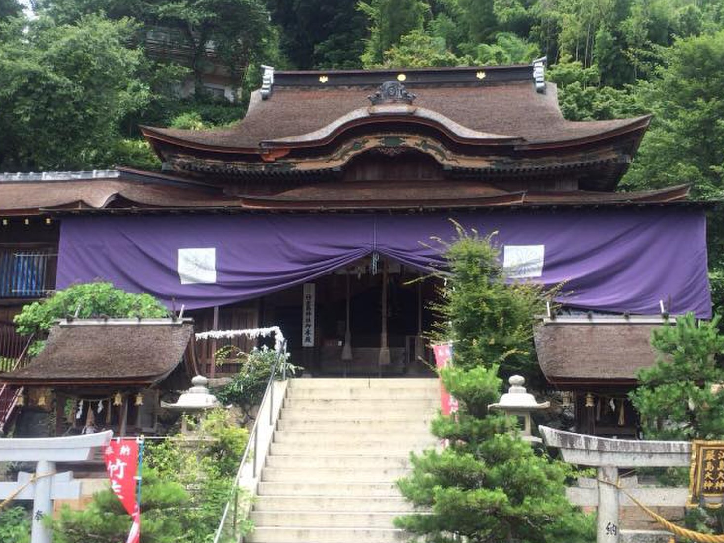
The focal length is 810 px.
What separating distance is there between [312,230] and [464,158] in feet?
13.4

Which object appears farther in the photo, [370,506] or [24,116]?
[24,116]

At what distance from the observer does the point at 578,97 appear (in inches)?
1051

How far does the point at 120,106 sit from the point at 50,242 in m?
9.53

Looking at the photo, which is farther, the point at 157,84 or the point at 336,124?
the point at 157,84

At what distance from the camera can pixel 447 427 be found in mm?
7730

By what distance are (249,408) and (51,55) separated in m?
16.0

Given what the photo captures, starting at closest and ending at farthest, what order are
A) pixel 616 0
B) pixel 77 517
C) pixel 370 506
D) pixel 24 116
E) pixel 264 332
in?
pixel 77 517 → pixel 370 506 → pixel 264 332 → pixel 24 116 → pixel 616 0

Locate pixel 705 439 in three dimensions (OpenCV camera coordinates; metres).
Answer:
(3.43, 1.68, 8.05)

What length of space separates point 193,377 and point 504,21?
28.5 metres

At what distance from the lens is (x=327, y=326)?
18.0 m

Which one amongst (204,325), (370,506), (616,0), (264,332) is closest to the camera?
(370,506)

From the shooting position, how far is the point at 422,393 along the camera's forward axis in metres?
12.8

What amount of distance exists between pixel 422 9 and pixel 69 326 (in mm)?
27257

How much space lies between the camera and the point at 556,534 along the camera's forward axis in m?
7.60

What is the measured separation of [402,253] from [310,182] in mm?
3950

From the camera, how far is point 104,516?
738 centimetres

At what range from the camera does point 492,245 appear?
15.8 meters

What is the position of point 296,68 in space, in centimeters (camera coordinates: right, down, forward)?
(-307, -957, 3831)

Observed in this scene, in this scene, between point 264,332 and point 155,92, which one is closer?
point 264,332

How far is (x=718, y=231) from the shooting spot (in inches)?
723

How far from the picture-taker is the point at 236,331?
1412 centimetres

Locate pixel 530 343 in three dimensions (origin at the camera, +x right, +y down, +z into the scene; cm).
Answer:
(261, 112, 1254)
